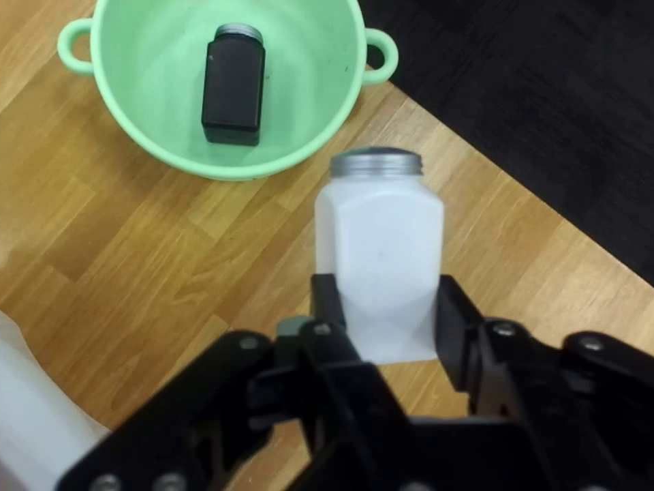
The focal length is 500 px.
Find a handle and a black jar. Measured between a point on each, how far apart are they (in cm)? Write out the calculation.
Handle: at (65, 47), depth: about 28.8 cm
Black jar: at (234, 85), depth: about 29.9 cm
Difference in the image plane: about 9.7 cm
Depth difference = 29.9 - 28.8 = 1.1 cm
Distance = sqrt(difference in the image plane^2 + depth difference^2) = sqrt(9.7^2 + 1.1^2) = 9.8 cm
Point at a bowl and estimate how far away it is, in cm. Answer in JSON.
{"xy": [302, 101], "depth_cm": 34.1}
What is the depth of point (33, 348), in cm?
31.4
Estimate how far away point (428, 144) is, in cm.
34.7
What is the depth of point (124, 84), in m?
0.307
